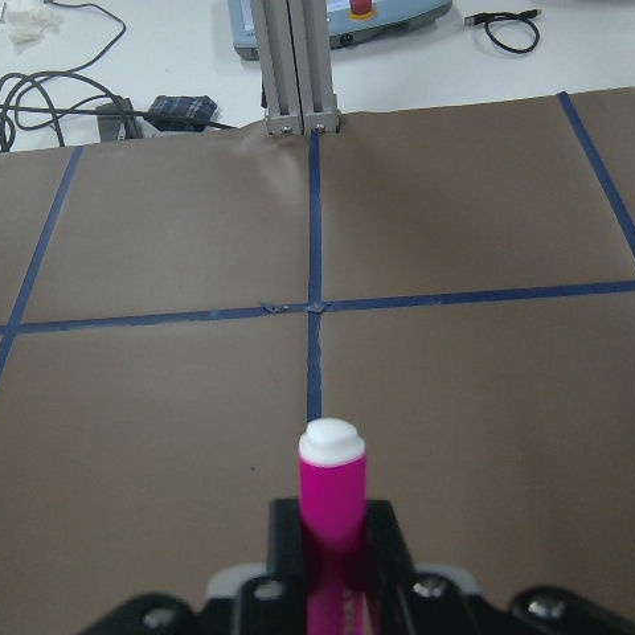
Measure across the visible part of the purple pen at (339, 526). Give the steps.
Actual span ~ 1.4 cm
Opposite edges: (303, 526), (363, 526)
Span in pixels = 363 - 303 = 60 px
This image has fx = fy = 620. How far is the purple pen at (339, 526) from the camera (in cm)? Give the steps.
Distance from the camera = focal length * actual span / span in pixels = 620 * 1.4 / 60 = 14.5 cm
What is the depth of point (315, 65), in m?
0.550
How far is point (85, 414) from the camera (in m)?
0.437
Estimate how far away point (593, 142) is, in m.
0.538
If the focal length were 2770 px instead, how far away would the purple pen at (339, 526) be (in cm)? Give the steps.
Distance from the camera = focal length * actual span / span in pixels = 2770 * 1.4 / 60 = 64.6 cm
